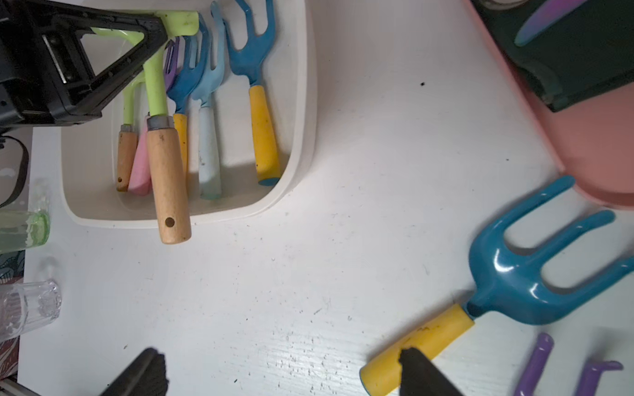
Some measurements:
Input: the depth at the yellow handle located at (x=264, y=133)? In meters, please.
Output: about 0.314 m
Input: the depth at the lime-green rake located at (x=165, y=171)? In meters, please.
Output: about 0.215 m
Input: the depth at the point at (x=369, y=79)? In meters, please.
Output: about 0.301 m
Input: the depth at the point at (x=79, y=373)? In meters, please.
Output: about 0.446 m
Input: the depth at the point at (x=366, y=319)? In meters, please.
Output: about 0.294 m
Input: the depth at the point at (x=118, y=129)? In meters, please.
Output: about 0.421 m
